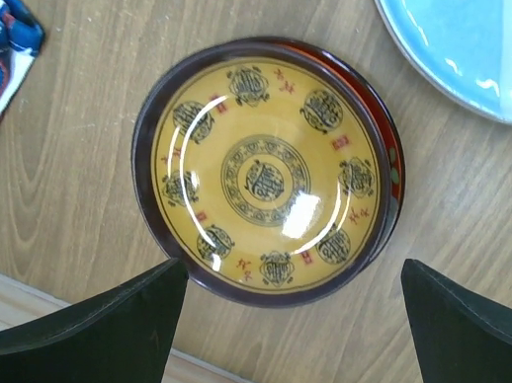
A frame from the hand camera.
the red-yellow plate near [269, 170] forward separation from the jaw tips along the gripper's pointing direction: 8.5cm
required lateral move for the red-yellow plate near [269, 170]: Left
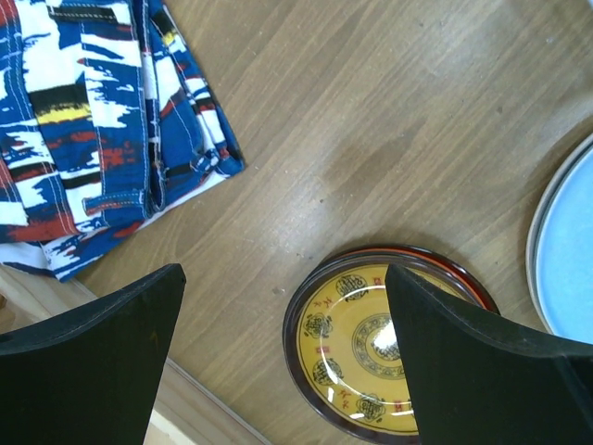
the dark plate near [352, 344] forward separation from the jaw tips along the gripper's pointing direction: 2.8cm
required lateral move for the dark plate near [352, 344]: Right
